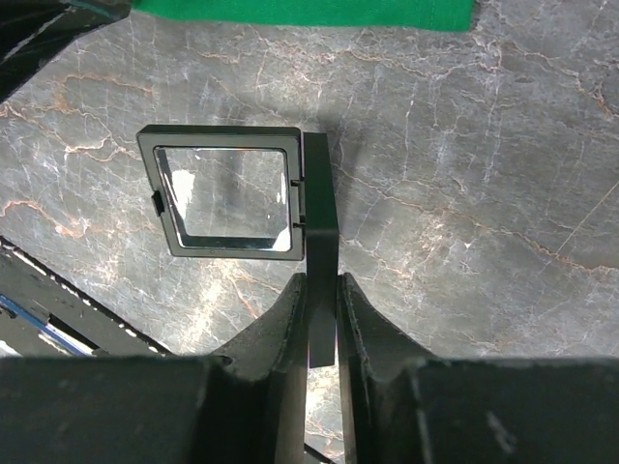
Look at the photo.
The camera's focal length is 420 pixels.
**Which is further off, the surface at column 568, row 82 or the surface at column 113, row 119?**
The surface at column 113, row 119

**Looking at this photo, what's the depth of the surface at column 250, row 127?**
16.6 cm

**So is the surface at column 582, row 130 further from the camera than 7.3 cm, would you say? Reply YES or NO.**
YES

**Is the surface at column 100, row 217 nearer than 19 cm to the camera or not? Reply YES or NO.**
NO

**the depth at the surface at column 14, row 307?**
35.6 cm

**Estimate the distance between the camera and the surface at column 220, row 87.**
20.5 cm

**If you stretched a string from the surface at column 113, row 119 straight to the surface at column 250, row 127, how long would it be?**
11.4 cm

